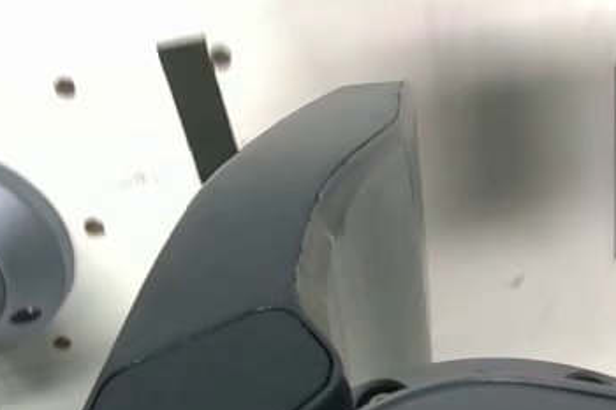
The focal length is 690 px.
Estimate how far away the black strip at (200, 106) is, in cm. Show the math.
Actual size ≈ 1.9 cm
Edges: (179, 114), (223, 99)
Size in pixels = √((223 - 179)² + (114 - 99)²) = 46 px
Distance from the camera = focal length · actual size / size in pixels = 690 · 1.9 / 46 = 28.5 cm
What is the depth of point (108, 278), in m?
0.320
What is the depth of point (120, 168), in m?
0.296
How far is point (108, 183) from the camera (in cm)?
29.9
